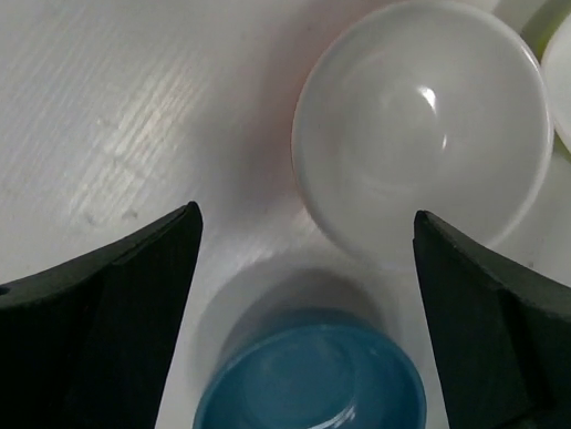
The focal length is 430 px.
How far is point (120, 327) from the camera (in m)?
0.092
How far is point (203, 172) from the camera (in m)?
0.219
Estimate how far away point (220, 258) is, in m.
0.228
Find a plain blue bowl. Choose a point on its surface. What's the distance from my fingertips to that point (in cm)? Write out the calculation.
Where the fingertips would meet: at (306, 218), depth ~ 14.9 cm
Plain blue bowl: at (321, 371), depth ~ 24.1 cm
Forward = object depth - fingertip depth = 24.1 - 14.9 = 9.2 cm
Right of the fingertips ~ 0.5 cm
Down from the fingertips ~ 9.7 cm
Straight-line distance = sqrt(forward**2 + right**2 + down**2) = sqrt(9.2**2 + 0.5**2 + 9.7**2) = 13.4 cm
